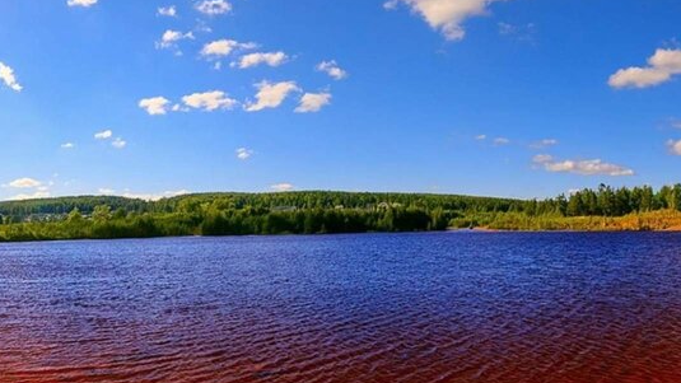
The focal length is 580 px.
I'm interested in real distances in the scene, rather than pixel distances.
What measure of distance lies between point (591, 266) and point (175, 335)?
41474 mm

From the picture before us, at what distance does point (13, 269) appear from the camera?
70.6 metres

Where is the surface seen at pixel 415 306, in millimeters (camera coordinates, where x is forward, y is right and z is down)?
(33488, 4687, 6804)

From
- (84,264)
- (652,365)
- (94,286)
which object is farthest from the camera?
(84,264)

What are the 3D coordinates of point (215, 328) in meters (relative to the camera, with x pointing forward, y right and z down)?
(28.24, -5.24, 6.43)

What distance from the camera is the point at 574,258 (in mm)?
63774

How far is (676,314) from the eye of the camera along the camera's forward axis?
87.4 feet

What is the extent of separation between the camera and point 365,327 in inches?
1079

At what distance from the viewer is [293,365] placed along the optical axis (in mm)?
20893

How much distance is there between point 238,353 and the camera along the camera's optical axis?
75.9ft

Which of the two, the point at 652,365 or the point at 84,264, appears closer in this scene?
the point at 652,365

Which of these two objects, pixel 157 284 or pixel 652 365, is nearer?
pixel 652 365

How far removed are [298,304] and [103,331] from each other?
33.6 ft

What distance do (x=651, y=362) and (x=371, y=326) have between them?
13.1m

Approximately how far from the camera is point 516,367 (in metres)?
19.2

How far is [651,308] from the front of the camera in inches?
1129

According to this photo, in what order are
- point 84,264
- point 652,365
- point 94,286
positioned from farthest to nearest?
point 84,264 → point 94,286 → point 652,365

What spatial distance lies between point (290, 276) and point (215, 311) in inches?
747

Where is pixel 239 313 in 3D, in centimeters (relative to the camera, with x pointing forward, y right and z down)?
(3241, -481, 662)

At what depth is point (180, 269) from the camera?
209ft

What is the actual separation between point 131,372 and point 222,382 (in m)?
3.60

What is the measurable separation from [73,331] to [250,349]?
9.93 meters
